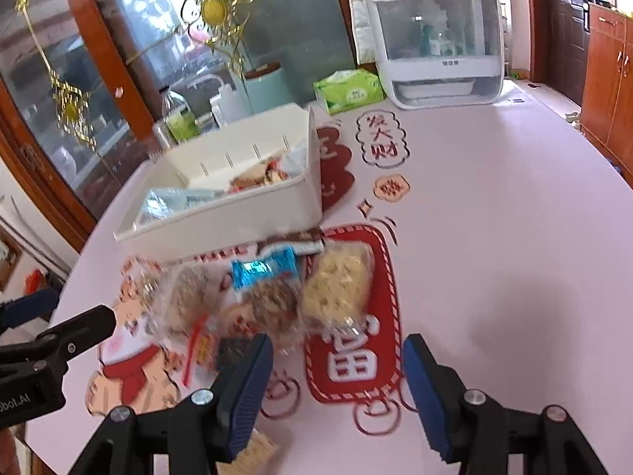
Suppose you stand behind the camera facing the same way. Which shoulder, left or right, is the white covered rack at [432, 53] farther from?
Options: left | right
left

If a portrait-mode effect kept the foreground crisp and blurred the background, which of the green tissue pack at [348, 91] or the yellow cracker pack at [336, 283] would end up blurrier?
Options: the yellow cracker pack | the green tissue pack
the green tissue pack

